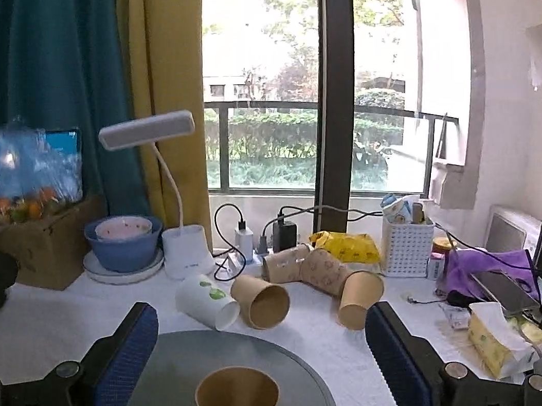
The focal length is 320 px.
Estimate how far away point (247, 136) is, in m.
2.004
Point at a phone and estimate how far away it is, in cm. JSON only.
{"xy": [495, 282], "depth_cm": 45.1}
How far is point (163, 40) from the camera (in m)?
0.499
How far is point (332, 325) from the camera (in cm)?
46.6
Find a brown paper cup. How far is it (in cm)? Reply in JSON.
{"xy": [264, 301], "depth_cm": 48.9}
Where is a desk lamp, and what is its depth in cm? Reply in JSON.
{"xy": [187, 255], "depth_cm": 63.5}
